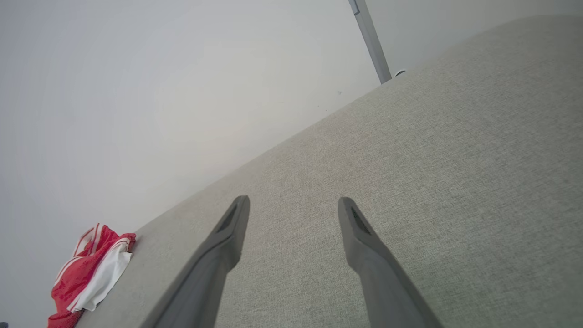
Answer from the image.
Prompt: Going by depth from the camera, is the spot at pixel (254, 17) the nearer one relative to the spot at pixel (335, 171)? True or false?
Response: false

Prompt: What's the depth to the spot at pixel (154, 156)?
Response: 714 mm

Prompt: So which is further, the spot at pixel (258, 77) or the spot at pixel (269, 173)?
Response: the spot at pixel (258, 77)

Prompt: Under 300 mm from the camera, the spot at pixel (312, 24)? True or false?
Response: false

